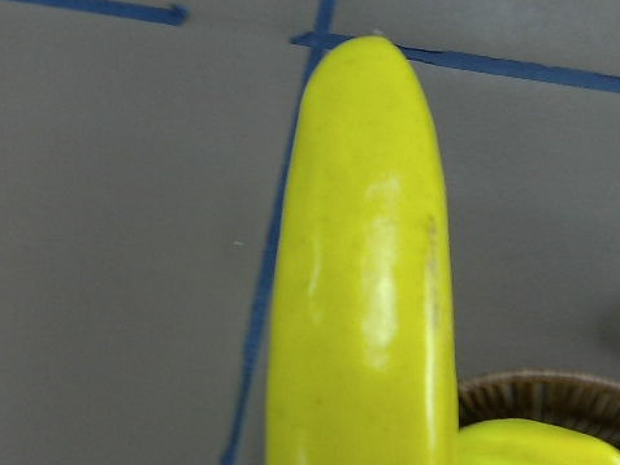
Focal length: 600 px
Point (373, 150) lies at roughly 0.13 m from the camera.
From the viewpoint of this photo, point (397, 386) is 0.11 m away.
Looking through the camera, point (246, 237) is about 0.37 m away.
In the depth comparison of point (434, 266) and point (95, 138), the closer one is point (434, 266).
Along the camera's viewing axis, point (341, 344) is 0.11 m out.
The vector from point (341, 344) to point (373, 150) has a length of 0.04 m.
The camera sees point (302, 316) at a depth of 0.12 m.
